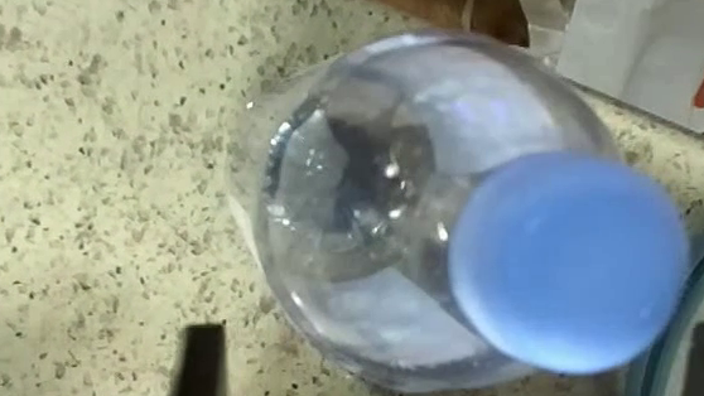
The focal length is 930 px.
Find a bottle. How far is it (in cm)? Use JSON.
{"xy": [468, 247], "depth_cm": 13.7}
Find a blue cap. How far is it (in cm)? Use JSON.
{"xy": [569, 244], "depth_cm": 13.0}
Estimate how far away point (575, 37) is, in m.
0.95
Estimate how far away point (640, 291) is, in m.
0.13
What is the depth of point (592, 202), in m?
0.13
